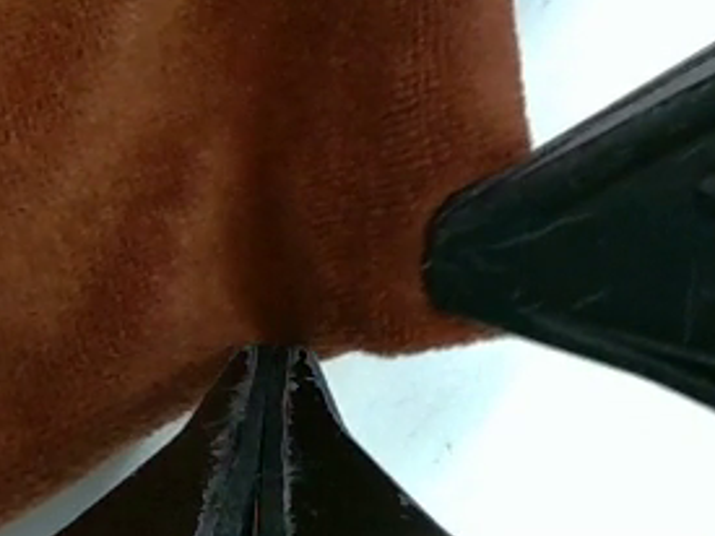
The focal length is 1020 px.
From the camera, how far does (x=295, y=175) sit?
0.142m

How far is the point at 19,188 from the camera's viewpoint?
127mm

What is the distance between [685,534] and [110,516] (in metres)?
0.214

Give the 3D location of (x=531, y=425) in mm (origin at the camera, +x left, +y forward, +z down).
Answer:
(-37, 222, 33)

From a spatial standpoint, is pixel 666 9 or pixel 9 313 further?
pixel 666 9

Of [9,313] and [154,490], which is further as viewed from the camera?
[9,313]

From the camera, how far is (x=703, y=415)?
266mm

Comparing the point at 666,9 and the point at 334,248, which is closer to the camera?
the point at 334,248

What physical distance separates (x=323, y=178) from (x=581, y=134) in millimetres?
38

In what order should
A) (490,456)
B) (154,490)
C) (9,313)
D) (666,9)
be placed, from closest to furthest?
(154,490) < (9,313) < (490,456) < (666,9)

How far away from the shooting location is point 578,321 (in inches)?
4.65

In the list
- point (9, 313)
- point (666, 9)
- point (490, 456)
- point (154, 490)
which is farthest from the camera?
point (666, 9)

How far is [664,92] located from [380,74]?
0.040m

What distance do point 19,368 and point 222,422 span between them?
3.4cm

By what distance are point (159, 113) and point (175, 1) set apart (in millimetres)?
16

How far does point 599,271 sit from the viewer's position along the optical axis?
0.114 meters

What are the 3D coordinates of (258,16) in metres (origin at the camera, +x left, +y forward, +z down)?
(0.014, 0.144, -0.036)

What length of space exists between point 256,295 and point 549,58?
0.320 feet

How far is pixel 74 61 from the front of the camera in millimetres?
131

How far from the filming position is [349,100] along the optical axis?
0.445 ft

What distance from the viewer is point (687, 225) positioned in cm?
10.8

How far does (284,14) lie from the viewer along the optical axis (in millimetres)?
143

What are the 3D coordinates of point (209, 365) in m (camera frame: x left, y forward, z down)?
(0.021, 0.146, 0.014)
